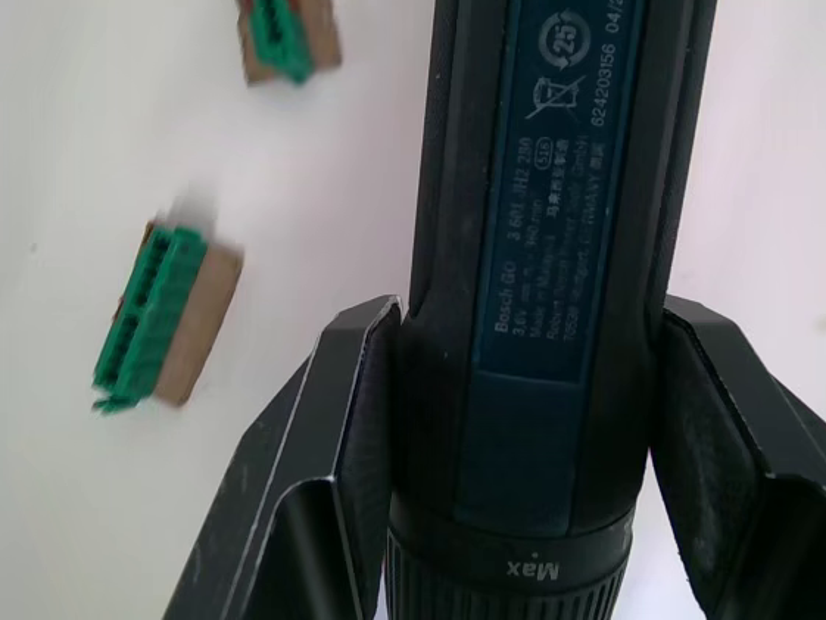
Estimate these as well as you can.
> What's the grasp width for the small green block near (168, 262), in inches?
The small green block near (168, 262): about 0.5 in.
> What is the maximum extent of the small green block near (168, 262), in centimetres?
Around 5.4 cm long.
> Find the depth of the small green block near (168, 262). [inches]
The small green block near (168, 262) sits about 5.8 in away.
